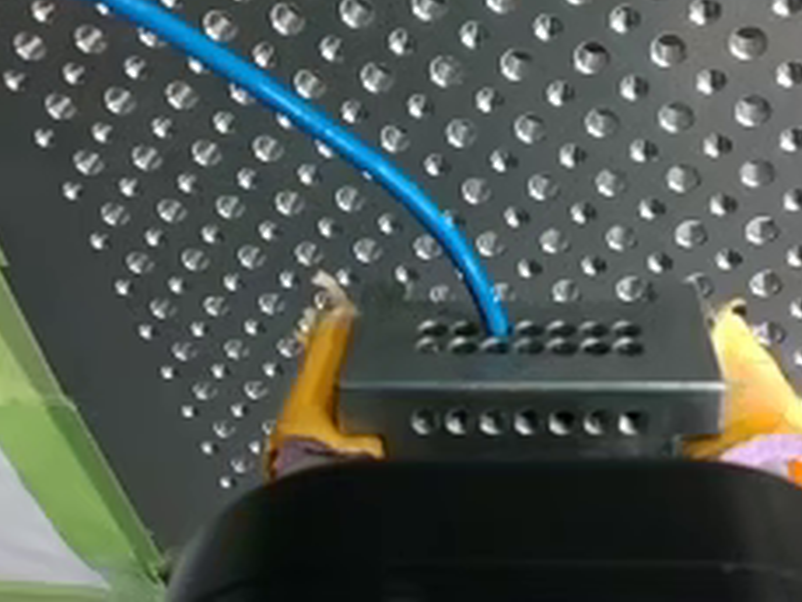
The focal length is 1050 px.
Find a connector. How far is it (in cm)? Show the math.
Position in the image: (530, 355)
Edge pixels: (341, 372), (716, 372)
Span in pixels = 716 - 341 = 375 px
Real span: about 4.1 cm
Depth = focal length * real span / span in pixels = 1050 * 4.1 / 375 = 11.5 cm
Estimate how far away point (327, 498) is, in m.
0.08
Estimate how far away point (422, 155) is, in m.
0.30
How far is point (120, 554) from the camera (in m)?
0.46
